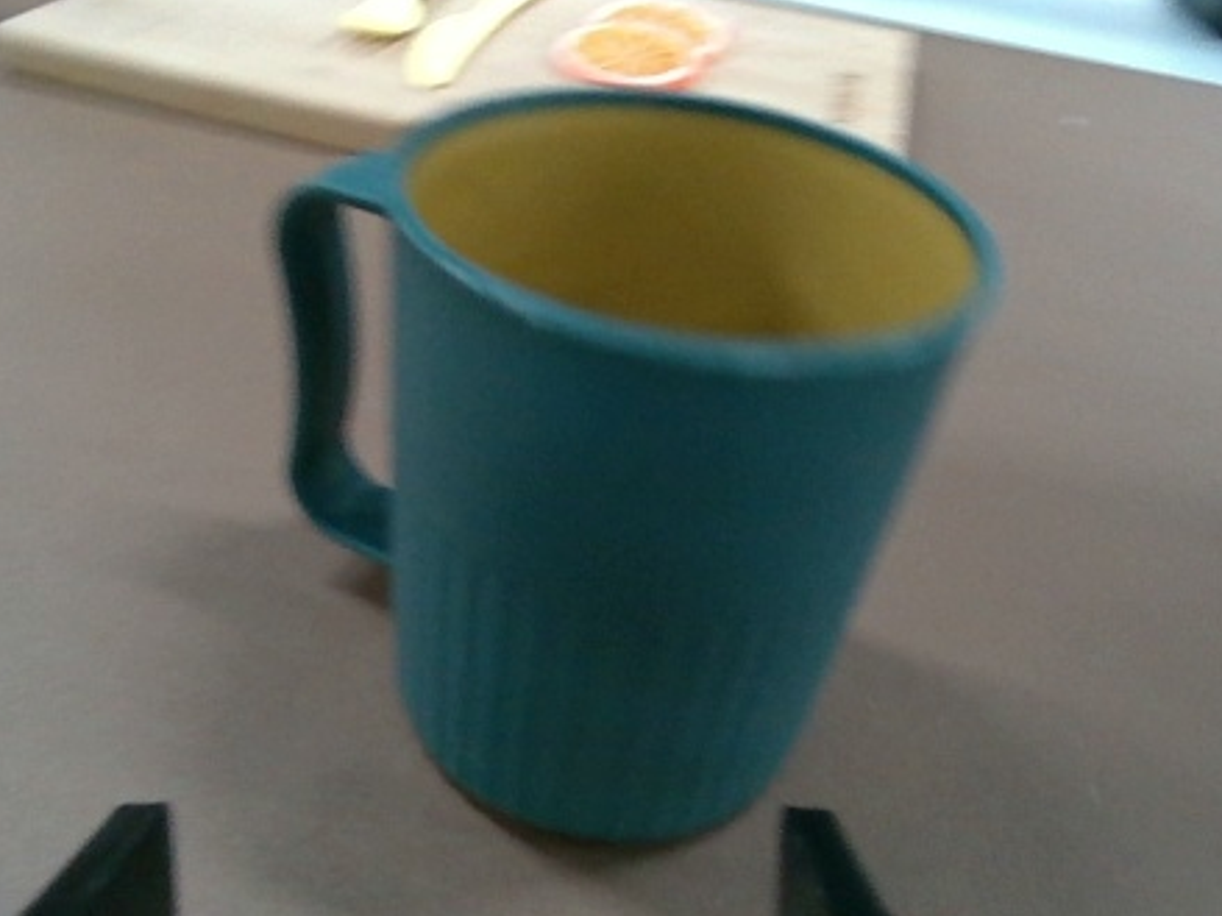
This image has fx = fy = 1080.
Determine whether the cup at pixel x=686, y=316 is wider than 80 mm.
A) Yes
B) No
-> A)
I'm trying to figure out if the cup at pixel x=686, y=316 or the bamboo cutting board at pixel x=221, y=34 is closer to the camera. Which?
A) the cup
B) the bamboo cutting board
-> A)
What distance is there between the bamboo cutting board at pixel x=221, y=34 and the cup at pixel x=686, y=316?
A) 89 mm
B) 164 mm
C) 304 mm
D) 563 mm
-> C)
